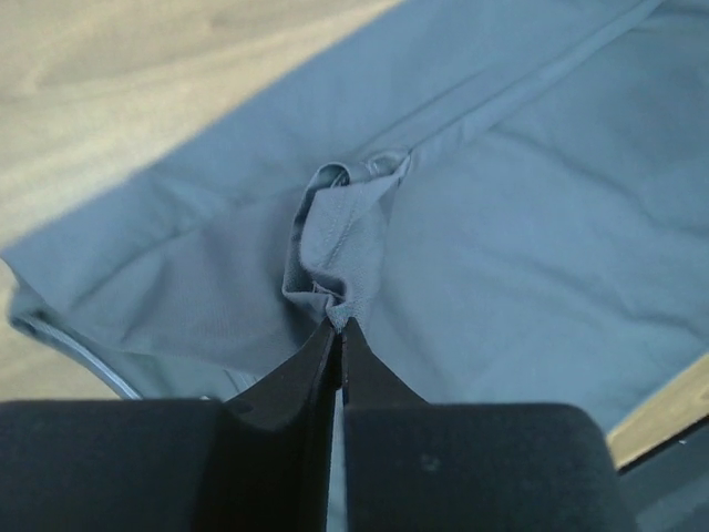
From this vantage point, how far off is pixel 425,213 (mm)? About 281 mm
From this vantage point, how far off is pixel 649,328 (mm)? About 336 mm
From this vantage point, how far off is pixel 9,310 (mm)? About 228 mm
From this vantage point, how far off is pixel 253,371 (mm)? About 247 mm
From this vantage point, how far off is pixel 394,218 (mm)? About 275 mm
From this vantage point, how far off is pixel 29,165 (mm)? About 225 mm
